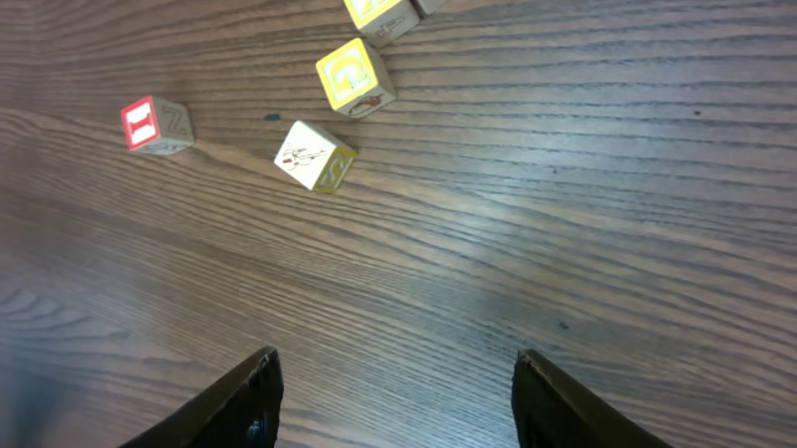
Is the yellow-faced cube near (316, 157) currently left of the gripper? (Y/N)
Y.
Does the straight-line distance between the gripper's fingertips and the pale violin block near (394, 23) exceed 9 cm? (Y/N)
Y.
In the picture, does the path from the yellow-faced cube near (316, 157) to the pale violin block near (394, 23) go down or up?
up
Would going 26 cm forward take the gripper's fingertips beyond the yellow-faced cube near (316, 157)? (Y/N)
Y.
